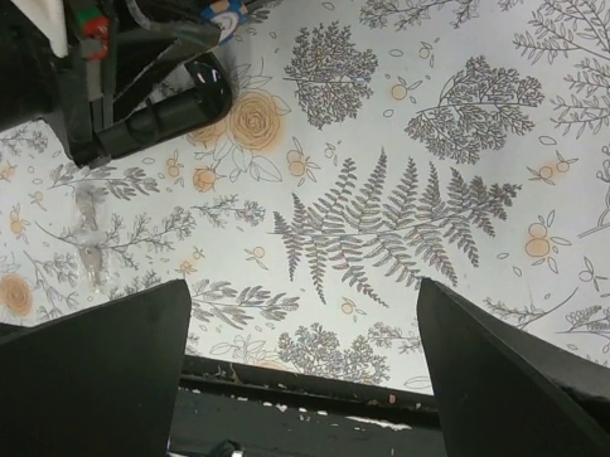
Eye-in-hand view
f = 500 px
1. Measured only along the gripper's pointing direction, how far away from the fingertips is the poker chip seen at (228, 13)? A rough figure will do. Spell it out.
seventeen centimetres
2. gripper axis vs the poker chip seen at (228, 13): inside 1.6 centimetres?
no
